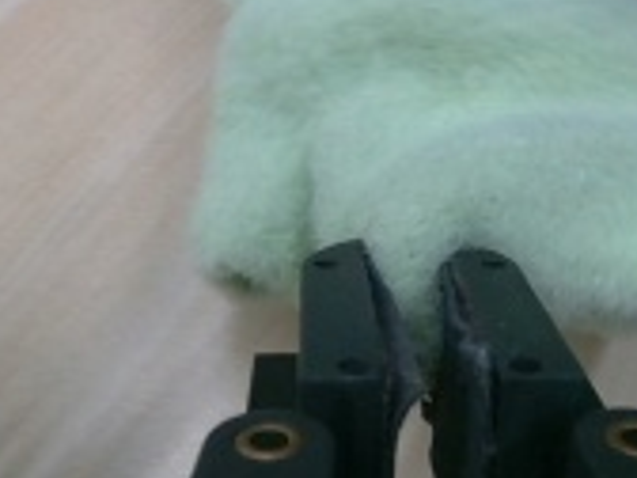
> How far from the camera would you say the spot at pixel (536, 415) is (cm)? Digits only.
7
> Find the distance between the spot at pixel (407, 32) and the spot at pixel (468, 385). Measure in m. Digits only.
0.07
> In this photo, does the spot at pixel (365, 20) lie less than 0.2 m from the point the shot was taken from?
Yes
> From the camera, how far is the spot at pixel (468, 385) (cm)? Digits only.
8
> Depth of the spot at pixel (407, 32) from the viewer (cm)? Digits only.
13
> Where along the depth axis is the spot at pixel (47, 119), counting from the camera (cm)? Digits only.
17
